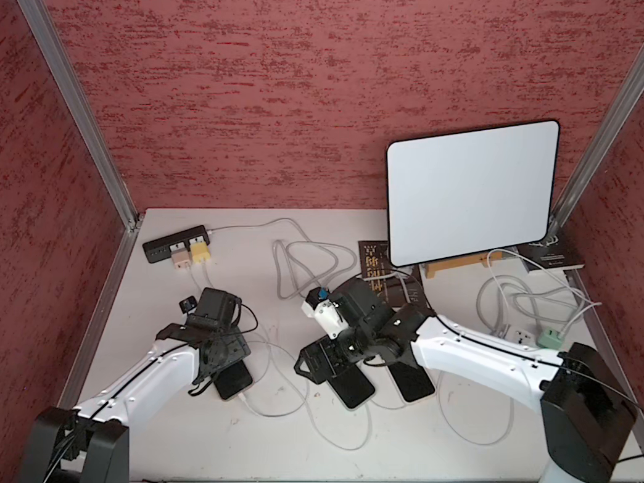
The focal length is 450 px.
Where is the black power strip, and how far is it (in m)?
(158, 249), 1.118 m
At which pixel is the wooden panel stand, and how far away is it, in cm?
(483, 259), 107.7 cm
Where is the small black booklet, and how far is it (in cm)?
(556, 252), 115.1 cm
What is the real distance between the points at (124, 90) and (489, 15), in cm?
77.3
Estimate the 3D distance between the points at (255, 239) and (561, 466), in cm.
84.9
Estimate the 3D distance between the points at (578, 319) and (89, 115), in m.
1.21
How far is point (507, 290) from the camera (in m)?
1.09
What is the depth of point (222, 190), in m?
1.21
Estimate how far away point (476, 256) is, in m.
1.08
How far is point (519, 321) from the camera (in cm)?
102.1
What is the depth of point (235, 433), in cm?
87.4
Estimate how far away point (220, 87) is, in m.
0.97
